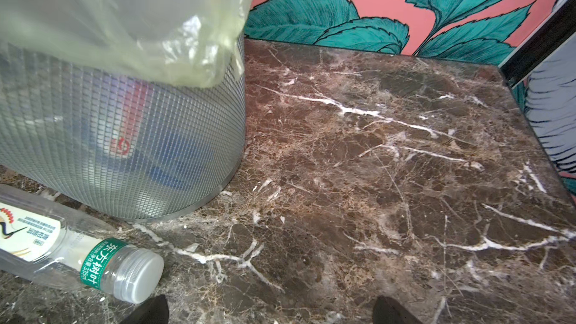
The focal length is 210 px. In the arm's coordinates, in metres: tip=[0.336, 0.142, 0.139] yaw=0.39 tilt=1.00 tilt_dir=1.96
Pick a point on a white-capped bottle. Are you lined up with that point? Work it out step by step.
White-capped bottle: pixel (31, 236)
Spot straight below the gripper: (266, 315)
Offset right in the image ≈ -0.187 m
Offset up in the image ≈ 0.052 m
Image right, in the arm's axes = (cos(yaw), sin(yaw)) = (cos(0.39), sin(0.39)) = (0.925, 0.380)
Image up, in the arm's axes = (-sin(yaw), cos(yaw)) = (-0.380, 0.925)
Move = offset right × image right + offset up × image up = -0.187 × (0.925, 0.380) + 0.052 × (-0.380, 0.925) = (-0.193, -0.023) m
Target = tip + move = (0.336, 0.142) + (-0.193, -0.023) = (0.143, 0.119) m
Length of the move = √((-0.193)² + (-0.023)²) = 0.194 m
Lined up (within 0.02 m)? 0.194 ≥ 0.02, so no
